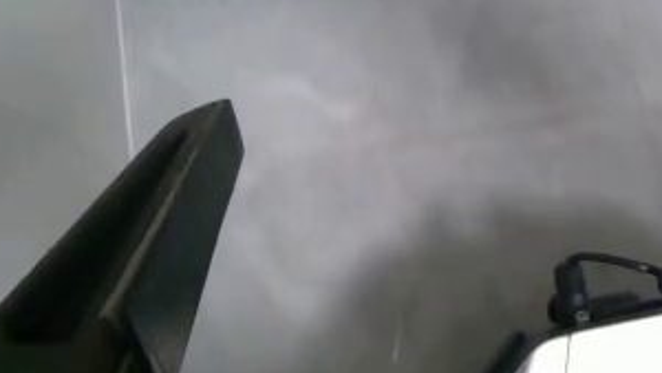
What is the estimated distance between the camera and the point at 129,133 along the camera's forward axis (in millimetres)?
766

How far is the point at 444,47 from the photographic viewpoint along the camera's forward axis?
77.1 cm

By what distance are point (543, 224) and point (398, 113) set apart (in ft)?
0.632

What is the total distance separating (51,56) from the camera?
60.9 centimetres

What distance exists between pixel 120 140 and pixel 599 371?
0.489 meters

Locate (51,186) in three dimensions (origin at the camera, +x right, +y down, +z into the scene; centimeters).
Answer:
(-20.1, -0.1, 57.0)

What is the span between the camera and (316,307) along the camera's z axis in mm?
731

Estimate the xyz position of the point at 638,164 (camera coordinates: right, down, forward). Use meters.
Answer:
(0.332, -0.024, 0.739)

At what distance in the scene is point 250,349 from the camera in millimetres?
727

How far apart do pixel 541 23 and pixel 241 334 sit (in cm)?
45.5

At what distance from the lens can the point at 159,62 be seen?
2.562 ft

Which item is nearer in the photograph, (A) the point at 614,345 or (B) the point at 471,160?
(A) the point at 614,345

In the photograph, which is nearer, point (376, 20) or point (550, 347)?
point (550, 347)

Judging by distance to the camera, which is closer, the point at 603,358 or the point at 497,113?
the point at 603,358

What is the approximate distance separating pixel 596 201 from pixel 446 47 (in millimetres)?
232

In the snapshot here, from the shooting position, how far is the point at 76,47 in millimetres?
664

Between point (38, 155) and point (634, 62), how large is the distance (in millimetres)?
590

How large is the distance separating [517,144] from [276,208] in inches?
10.19

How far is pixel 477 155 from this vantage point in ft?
2.462

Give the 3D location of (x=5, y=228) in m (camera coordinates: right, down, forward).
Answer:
(-0.200, 0.025, 0.493)

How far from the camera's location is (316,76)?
0.773 meters
